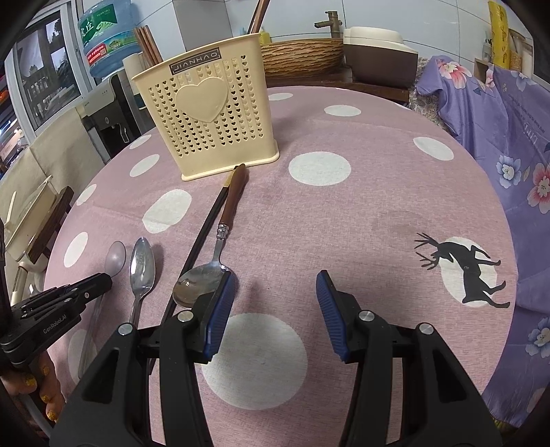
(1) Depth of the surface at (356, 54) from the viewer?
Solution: around 424 millimetres
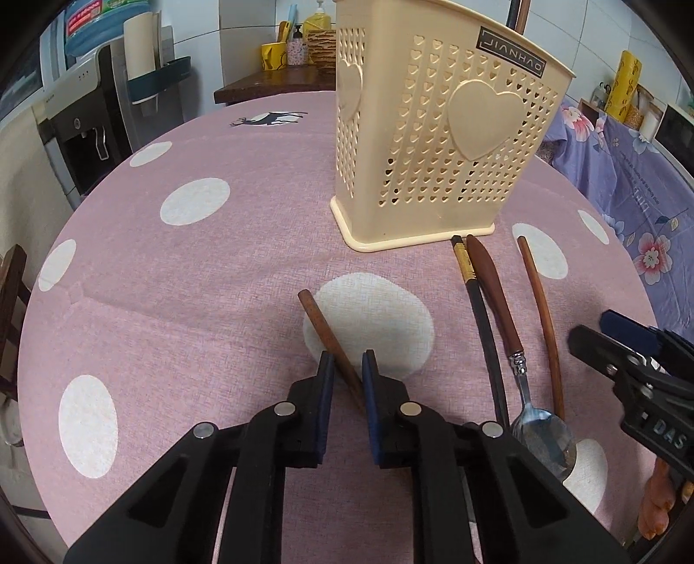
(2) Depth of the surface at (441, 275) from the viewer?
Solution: around 167 millimetres
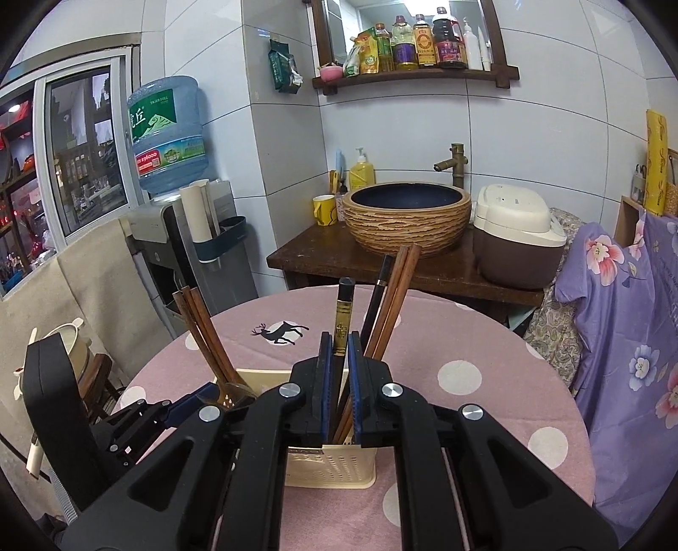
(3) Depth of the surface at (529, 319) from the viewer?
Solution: around 518 millimetres
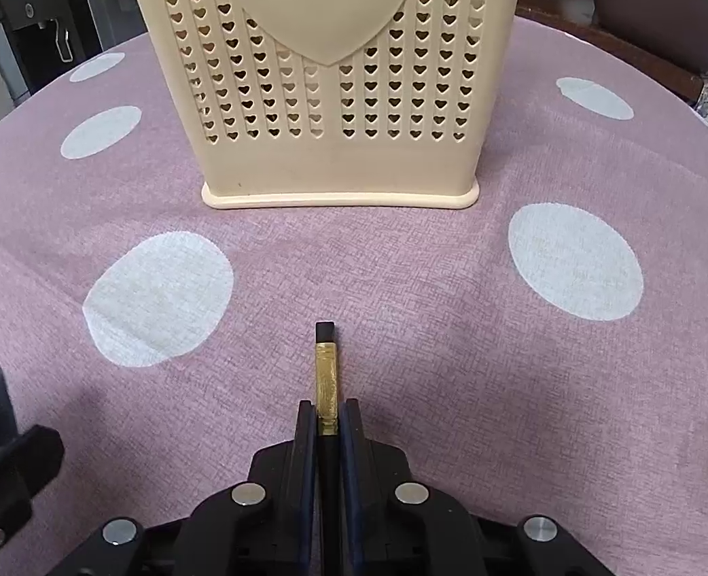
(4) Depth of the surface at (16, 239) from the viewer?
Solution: around 188 millimetres
